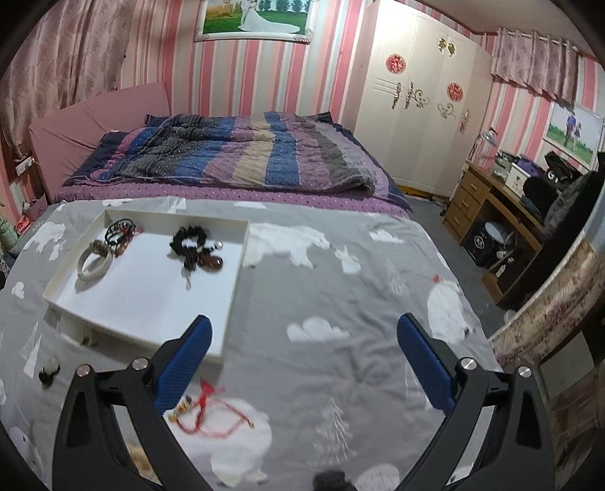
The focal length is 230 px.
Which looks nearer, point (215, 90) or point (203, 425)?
point (203, 425)

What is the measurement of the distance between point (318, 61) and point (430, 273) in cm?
274.5

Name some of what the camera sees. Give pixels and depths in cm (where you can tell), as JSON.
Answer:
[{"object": "red string bracelet", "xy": [212, 415]}, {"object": "tray", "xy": [226, 302], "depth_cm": 30.5}, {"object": "desk", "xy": [503, 211]}]

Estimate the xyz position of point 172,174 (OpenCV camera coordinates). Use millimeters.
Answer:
(-676, -381, 1027)

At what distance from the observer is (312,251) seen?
0.41 m

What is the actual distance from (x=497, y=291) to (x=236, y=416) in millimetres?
2123

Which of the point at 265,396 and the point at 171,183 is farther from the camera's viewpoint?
the point at 171,183

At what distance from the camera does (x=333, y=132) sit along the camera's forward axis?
2.02m

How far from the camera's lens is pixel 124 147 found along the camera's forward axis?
1158 millimetres

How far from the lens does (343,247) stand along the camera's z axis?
42.9 centimetres

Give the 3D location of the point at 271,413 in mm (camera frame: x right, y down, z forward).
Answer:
(-34, 181, 207)

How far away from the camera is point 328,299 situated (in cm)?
33.8

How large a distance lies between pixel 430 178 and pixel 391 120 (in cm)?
91.9

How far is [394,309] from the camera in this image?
339 mm

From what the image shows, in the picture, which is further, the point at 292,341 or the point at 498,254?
the point at 498,254

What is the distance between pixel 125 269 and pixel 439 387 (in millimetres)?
422

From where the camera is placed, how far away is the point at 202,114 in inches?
93.18

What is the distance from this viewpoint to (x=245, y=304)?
0.31 meters
